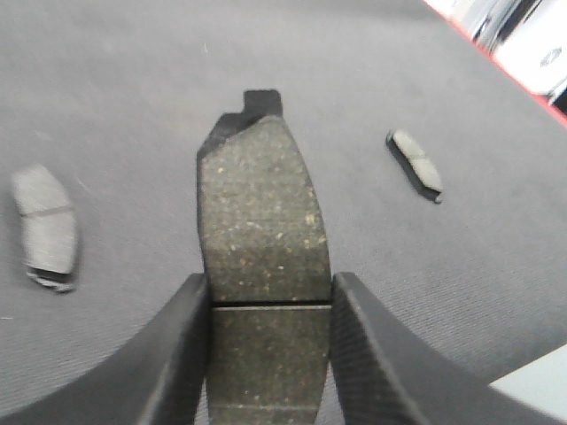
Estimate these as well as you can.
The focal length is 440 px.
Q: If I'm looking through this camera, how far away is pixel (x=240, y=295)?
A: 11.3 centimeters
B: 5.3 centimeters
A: A: 11.3 centimeters
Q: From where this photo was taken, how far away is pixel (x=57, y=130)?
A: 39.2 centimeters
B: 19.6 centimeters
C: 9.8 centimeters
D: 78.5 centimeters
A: A: 39.2 centimeters
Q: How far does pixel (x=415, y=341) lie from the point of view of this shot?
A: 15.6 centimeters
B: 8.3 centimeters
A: B: 8.3 centimeters
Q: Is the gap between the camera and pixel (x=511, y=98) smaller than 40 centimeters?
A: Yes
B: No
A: B: No
